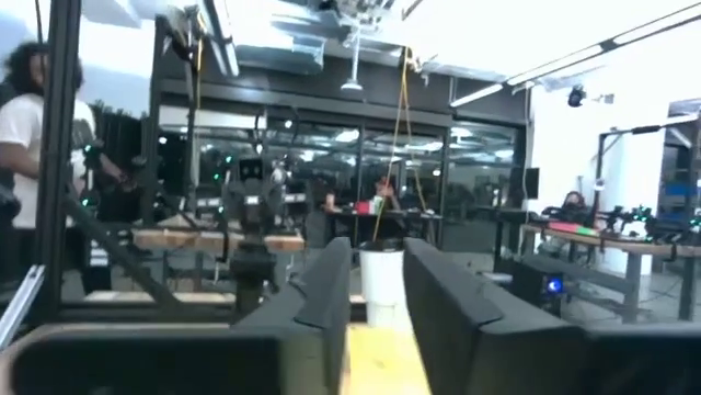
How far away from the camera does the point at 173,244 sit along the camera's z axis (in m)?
1.64

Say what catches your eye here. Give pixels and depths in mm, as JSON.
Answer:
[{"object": "person", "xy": [22, 143], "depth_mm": 1582}]

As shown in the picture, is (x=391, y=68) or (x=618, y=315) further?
(x=391, y=68)

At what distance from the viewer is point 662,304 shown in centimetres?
277.8

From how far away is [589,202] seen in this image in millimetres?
3550

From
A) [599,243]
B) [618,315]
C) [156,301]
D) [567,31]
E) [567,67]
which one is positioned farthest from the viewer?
[567,67]

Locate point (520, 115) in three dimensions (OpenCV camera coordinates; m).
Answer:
(2.427, -1.149, 5.039)

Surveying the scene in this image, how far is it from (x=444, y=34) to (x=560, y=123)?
194.5 cm

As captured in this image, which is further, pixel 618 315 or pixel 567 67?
pixel 567 67

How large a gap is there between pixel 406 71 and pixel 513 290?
10.065 ft

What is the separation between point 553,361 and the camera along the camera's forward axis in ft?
0.14

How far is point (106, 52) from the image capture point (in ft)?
10.24

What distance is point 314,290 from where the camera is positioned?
7.2 centimetres

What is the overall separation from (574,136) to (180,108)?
4740mm

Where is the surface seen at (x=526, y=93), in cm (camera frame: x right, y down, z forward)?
(251.3, -146.4, 504.9)

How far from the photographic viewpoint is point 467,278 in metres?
0.08

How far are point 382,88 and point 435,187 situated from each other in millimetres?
1502

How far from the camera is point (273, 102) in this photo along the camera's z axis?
4.55 metres
